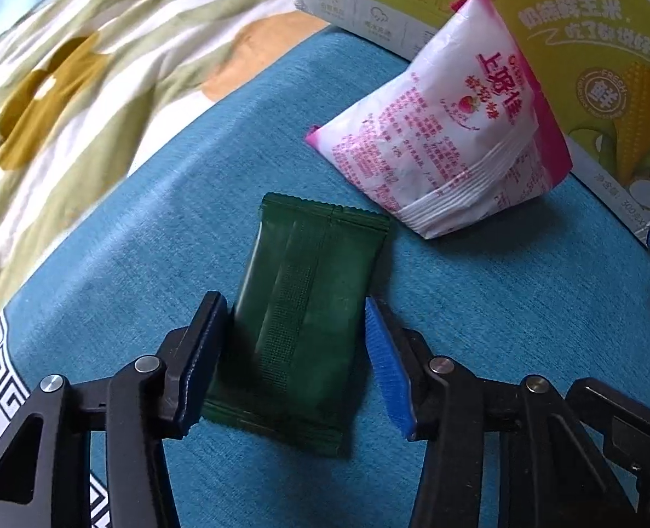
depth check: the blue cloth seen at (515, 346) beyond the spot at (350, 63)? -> No.
